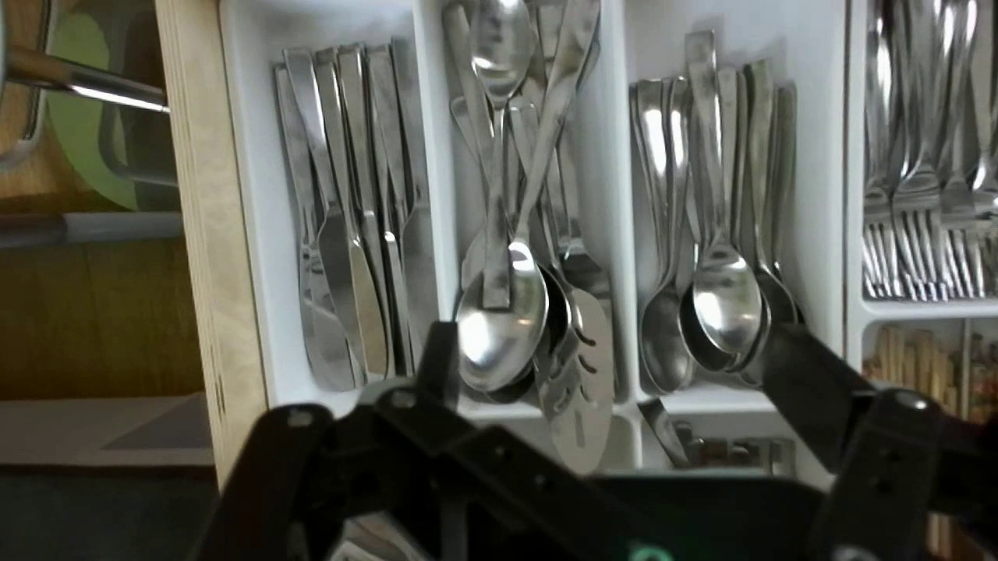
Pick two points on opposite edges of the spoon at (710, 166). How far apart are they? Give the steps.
Real span ≈ 20.3 cm
Edge pixels: (696, 32), (731, 354)
Span in pixels = sqrt((731 - 696)^2 + (354 - 32)^2) = 324 px
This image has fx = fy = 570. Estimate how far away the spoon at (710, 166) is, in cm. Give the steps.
Distance from the camera = focal length * real span / span in pixels = 570 * 20.3 / 324 = 35.7 cm
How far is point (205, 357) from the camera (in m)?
0.337
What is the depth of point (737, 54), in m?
0.361
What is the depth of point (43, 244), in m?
1.098
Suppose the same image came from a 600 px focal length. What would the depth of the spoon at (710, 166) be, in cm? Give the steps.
Distance from the camera = focal length * real span / span in pixels = 600 * 20.3 / 324 = 37.6 cm
